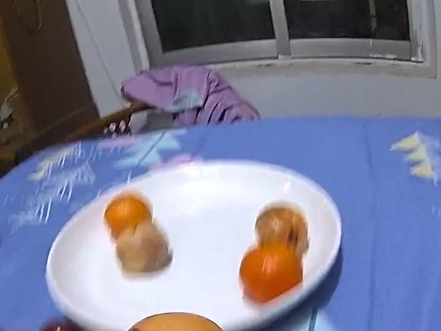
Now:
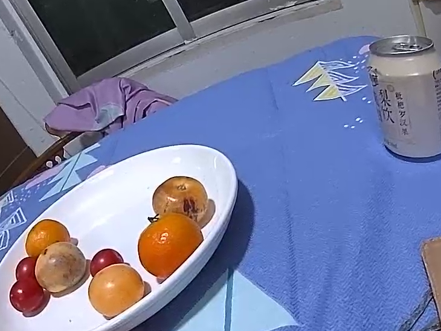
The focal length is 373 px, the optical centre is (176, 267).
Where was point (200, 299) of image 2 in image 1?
[281, 326]
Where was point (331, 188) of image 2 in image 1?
[413, 265]
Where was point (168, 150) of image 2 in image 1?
[275, 172]
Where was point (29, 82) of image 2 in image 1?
[117, 41]
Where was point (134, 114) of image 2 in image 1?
[212, 109]
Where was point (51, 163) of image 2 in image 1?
[115, 128]
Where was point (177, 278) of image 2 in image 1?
[277, 309]
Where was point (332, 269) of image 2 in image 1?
out of view
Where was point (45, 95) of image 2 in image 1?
[127, 58]
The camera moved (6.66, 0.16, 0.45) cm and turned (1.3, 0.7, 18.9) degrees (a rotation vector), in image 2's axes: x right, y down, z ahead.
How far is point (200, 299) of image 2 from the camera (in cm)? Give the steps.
Same point in image 1: (281, 326)
Lens distortion: too large to triangulate
Depth ≈ 24.7 cm
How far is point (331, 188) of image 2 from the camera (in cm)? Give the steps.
Same point in image 1: (413, 265)
Lens distortion: too large to triangulate
Depth ≈ 26.7 cm
